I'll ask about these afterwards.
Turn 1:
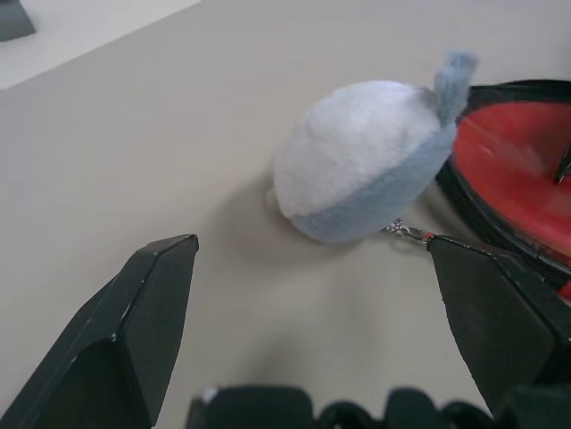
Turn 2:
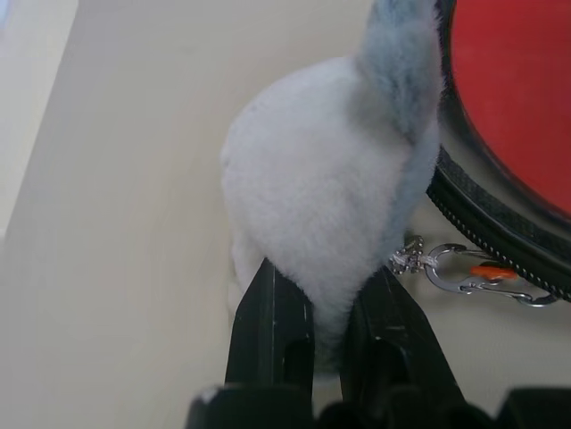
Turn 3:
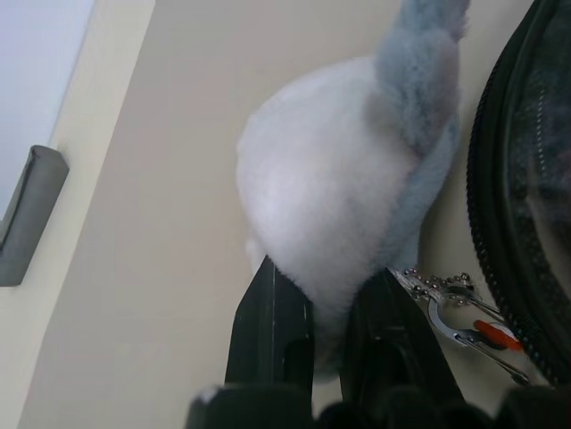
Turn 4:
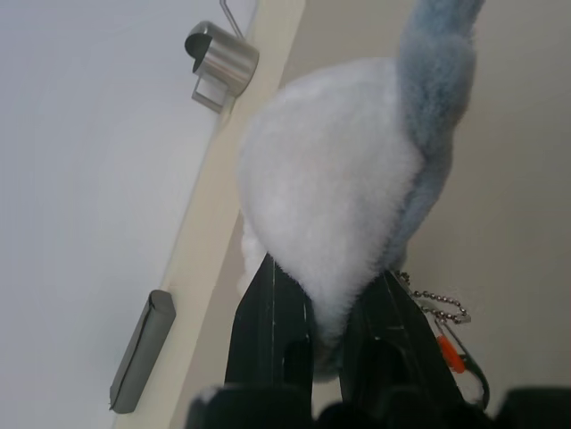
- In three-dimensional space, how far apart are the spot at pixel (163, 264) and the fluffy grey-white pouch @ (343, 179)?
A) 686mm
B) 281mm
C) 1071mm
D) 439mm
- A) 686mm
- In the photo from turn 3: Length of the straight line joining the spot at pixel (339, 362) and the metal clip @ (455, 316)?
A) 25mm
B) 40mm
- B) 40mm
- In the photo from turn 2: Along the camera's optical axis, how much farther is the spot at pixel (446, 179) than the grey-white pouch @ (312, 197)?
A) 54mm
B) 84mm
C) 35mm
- C) 35mm
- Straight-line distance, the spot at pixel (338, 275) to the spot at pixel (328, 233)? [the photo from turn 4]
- 8mm
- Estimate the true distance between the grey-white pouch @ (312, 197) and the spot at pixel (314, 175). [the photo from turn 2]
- 5mm
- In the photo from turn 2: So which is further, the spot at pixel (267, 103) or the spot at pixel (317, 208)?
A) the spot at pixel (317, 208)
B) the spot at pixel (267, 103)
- B) the spot at pixel (267, 103)
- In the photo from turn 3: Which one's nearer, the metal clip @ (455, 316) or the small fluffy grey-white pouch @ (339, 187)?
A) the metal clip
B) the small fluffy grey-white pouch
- B) the small fluffy grey-white pouch
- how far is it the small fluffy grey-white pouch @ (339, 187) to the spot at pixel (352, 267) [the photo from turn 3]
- 15mm
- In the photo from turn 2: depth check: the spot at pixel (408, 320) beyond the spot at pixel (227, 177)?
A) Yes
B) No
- B) No
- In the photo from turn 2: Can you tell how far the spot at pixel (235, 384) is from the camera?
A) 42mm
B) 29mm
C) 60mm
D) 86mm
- C) 60mm
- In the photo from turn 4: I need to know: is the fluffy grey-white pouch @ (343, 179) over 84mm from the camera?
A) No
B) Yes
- A) No
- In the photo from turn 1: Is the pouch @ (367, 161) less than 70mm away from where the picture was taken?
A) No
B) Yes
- A) No
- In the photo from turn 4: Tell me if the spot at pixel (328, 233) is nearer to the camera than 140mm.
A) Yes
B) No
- A) Yes
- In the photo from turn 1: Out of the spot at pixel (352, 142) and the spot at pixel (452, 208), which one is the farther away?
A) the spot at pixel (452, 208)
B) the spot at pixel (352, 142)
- A) the spot at pixel (452, 208)
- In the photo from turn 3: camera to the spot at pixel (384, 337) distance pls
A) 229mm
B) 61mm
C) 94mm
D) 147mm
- B) 61mm
